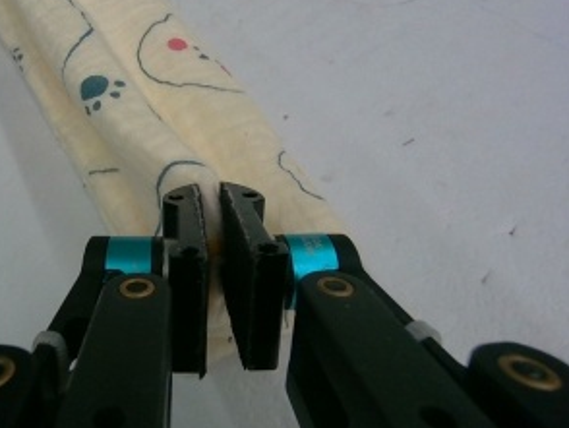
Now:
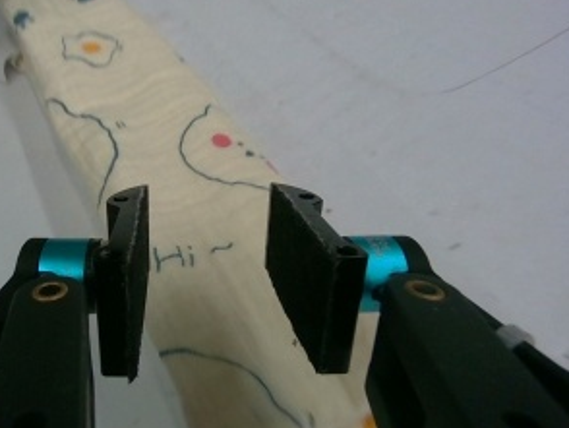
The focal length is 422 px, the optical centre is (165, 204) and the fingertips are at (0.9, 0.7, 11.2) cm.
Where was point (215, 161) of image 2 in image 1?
[168, 63]
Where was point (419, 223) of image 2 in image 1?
[374, 122]
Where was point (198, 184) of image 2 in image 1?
[149, 88]
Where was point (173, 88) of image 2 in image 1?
out of view
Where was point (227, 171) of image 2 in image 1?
[178, 72]
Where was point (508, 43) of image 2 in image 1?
out of view
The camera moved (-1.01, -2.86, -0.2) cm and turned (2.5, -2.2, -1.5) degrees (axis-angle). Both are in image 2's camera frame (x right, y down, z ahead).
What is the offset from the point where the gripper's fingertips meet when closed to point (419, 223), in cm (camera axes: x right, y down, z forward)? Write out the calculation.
Match in image 1: (374, 122)
Lens distortion: small
Without the rotation = (374, 122) rotated by (-2.5, 2.2, 1.5) degrees = (395, 145)
Disparity in y = 145 − 223 = -78 px
Pixels from centre = 145 − 204 = -59 px
Depth = (focal length × move down − pixels from centre × move ahead) / disparity = (422 × (-2.86) − (-59) × (-0.2)) / (-78) = (-1206.92 − 11.8) / (-78) = -1218.72 / (-78) = 15.6 cm
Right of the camera = (x − centre x) × depth / focal length = (419 − 165) × 15.6 / 422 = 9.4 cm
Down from the camera = (y − centre y) × depth / focal length = (223 − 204) × 15.6 / 422 = 0.7 cm
Offset = (right, down, depth) − fingertips = (9.4, 0.7, 15.6) − (0.9, 0.7, 11.2) = (8.5, 0.0, 4.4) cm
Between the fingers? no
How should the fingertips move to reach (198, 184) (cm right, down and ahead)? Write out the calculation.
Match in image 1: (149, 88)
Lens distortion: small
Without the rotation = (149, 88) rotated by (-2.5, 2.2, 1.5) degrees = (168, 107)
Disparity in y = 107 − 184 = -77 px
Pixels from centre = 107 − 204 = -97 px
Depth = (focal length × move down − pixels from centre × move ahead) / disparity = (422 × (-2.86) − (-97) × (-0.2)) / (-77) = (-1206.92 − 19.4) / (-77) = -1226.32 / (-77) = 15.9 cm
Right of the camera = (x − centre x) × depth / focal length = (198 − 165) × 15.9 / 422 = 1.2 cm
Down from the camera = (y − centre y) × depth / focal length = (184 − 204) × 15.9 / 422 = -0.8 cm
Offset = (right, down, depth) − fingertips = (1.2, -0.8, 15.9) − (0.9, 0.7, 11.2) = (0.3, -1.5, 4.7) cm
Between the fingers? no
